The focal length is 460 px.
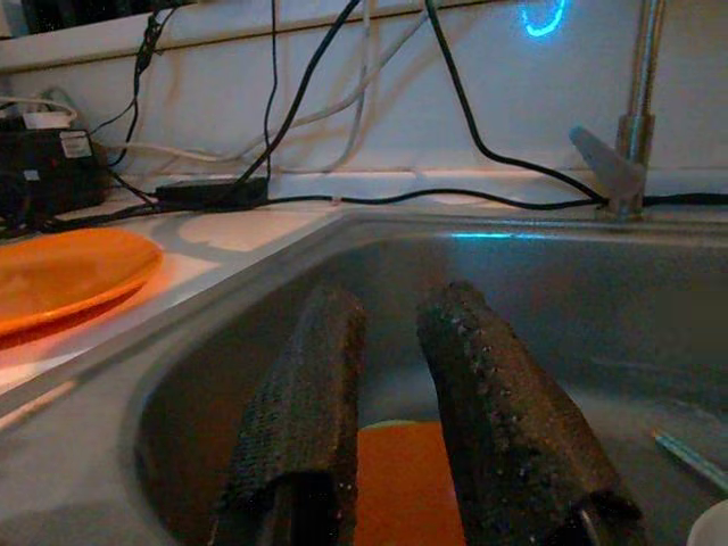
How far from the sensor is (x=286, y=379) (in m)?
0.067

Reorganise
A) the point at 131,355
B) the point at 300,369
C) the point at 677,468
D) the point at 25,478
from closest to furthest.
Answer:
the point at 300,369 < the point at 25,478 < the point at 131,355 < the point at 677,468

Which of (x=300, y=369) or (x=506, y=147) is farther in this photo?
(x=506, y=147)

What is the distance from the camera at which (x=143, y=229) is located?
50.6cm

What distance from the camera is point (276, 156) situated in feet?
1.866

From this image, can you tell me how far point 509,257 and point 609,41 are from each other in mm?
210

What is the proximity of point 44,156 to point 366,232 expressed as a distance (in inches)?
18.57

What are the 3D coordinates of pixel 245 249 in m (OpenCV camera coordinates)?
(-0.103, -0.018, 0.412)

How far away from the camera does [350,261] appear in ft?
1.318

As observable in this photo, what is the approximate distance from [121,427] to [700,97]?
1.642 feet

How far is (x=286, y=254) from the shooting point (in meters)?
0.389

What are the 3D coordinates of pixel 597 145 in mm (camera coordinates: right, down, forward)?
(195, -102, 363)

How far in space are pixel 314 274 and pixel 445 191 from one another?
20.6 centimetres

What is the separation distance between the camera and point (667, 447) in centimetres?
36.9

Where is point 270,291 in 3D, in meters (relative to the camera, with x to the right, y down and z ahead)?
(-0.062, 0.015, 0.320)

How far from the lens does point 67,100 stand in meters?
0.684

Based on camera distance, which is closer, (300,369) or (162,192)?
(300,369)

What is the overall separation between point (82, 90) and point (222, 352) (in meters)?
0.601

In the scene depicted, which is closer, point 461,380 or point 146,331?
point 461,380

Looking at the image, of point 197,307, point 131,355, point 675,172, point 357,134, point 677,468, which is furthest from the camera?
point 357,134

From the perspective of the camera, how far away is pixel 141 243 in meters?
0.388

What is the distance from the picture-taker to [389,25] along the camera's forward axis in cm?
46.0

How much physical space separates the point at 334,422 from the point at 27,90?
0.884m
